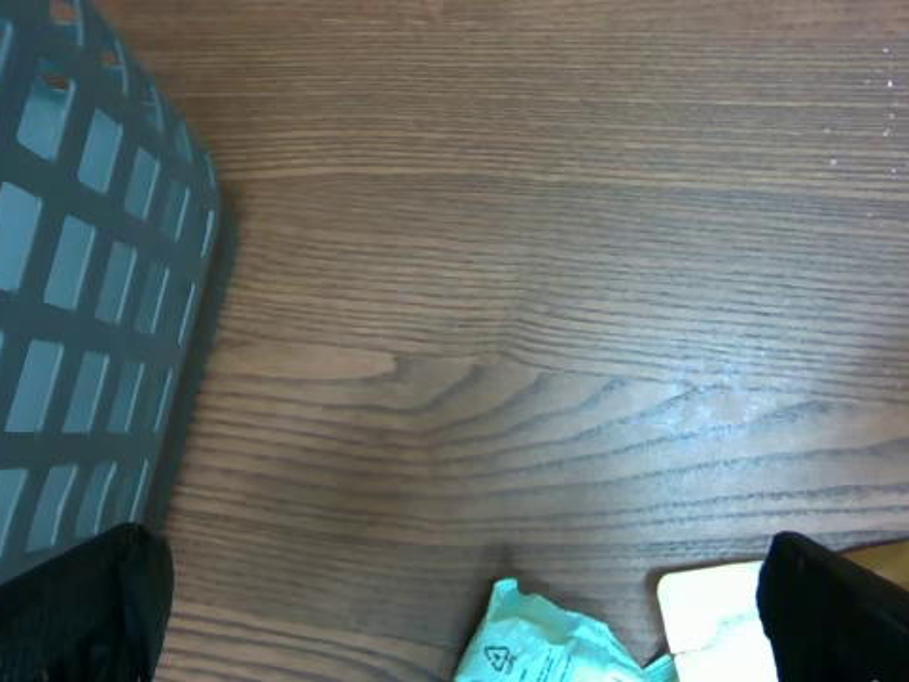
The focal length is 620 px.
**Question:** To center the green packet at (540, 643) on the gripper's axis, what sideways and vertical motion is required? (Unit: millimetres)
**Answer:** Move 31 millimetres to the right and 133 millimetres down.

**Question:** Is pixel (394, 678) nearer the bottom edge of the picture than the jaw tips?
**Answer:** Yes.

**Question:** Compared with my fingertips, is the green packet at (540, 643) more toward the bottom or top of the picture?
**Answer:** The green packet at (540, 643) is nearer the bottom of the picture than the fingertips.

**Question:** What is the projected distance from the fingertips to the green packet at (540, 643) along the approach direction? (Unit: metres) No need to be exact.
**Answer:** Estimated 0.09 metres.

